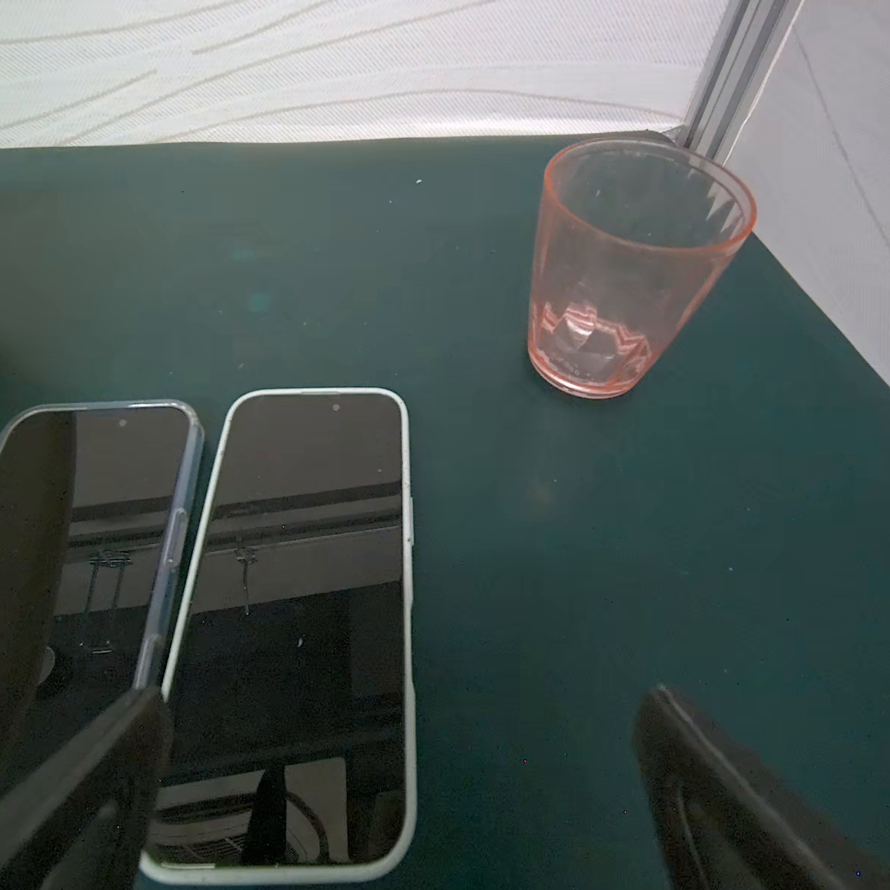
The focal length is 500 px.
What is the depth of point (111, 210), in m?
0.323
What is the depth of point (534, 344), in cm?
23.8
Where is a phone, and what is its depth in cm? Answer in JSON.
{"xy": [290, 779], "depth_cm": 14.2}
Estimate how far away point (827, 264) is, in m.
0.309
